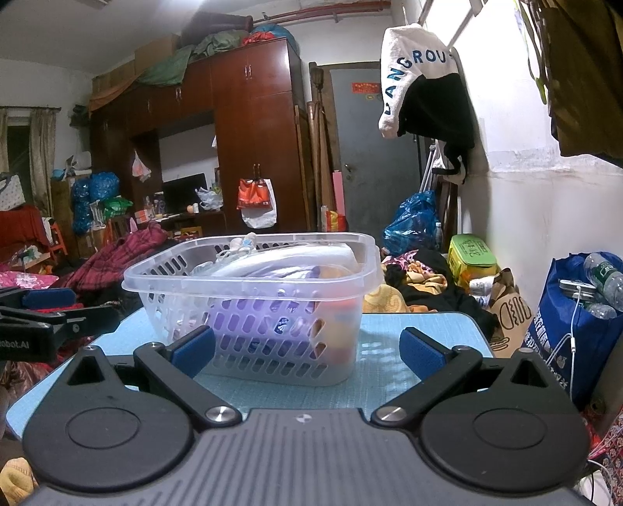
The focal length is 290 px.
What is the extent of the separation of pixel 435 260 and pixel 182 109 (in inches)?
105.07

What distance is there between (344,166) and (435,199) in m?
1.182

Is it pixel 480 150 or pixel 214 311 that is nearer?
pixel 214 311

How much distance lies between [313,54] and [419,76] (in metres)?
2.090

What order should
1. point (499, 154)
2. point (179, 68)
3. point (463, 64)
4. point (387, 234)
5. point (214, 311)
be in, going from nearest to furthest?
1. point (214, 311)
2. point (499, 154)
3. point (463, 64)
4. point (387, 234)
5. point (179, 68)

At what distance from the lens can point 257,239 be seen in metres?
0.395

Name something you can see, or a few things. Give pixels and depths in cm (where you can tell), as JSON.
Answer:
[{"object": "basket", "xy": [249, 273]}, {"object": "yellow-green box", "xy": [471, 257], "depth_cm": 104.5}]

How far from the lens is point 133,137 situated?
264.2cm

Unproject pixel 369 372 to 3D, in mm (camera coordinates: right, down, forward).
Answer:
(67, 125, 303)

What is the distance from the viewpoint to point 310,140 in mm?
2634

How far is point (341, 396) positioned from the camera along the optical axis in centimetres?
27.1

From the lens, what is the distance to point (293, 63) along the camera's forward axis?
227.7 cm

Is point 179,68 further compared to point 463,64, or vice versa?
point 179,68

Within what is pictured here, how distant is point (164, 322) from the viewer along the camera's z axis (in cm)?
29.8

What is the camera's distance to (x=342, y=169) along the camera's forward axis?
265.1cm

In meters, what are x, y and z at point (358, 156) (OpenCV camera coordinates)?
(0.465, -0.971, 2.590)

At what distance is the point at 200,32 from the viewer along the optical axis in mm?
2196

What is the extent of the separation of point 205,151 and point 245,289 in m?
3.219
